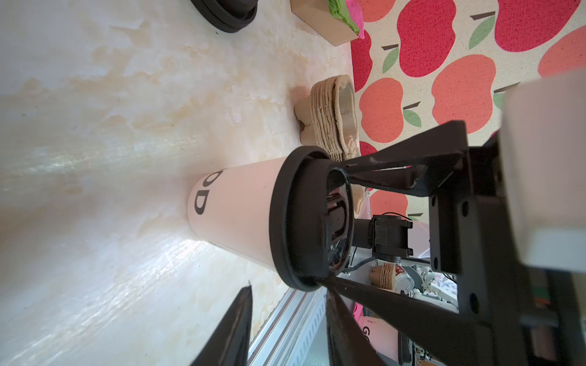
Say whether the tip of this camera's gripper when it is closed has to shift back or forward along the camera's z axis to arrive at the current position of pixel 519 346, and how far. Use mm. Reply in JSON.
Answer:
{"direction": "back", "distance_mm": 20}

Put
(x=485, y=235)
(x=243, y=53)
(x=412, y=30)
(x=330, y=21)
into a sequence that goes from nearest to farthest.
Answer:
(x=485, y=235) → (x=243, y=53) → (x=330, y=21) → (x=412, y=30)

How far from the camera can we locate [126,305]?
13.9cm

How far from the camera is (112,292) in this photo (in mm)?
132

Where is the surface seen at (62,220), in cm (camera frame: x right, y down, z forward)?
(-12.7, 2.2, 11.5)

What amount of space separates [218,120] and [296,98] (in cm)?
16.8

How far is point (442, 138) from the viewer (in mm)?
110

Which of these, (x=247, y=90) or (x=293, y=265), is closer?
(x=293, y=265)

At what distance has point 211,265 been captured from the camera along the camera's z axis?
0.638ft

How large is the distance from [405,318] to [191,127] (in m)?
0.193

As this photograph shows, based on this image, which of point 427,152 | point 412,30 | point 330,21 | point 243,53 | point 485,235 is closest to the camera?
point 485,235

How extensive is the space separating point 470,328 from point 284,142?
257mm

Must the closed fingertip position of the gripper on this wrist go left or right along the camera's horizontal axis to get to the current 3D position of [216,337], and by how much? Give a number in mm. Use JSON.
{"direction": "left", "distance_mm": 22}

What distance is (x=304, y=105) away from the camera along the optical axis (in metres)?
0.307

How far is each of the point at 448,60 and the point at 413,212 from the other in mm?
440

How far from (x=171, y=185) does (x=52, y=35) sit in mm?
102

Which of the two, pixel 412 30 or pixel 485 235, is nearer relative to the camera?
pixel 485 235

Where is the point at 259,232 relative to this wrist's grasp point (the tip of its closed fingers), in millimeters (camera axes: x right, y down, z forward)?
(-15, -23, 21)

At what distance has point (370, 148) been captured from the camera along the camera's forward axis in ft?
2.358

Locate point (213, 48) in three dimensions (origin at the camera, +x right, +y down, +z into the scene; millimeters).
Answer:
(-73, -119, 200)

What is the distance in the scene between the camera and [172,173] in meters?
0.166

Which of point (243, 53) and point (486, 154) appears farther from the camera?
point (243, 53)

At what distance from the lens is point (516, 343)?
7.5 centimetres

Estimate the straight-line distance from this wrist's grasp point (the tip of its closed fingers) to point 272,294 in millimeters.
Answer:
201

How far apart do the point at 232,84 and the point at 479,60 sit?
650 mm

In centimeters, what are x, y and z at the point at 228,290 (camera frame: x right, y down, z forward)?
(-6.1, 10.8, 21.1)

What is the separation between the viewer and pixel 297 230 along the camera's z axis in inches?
4.28
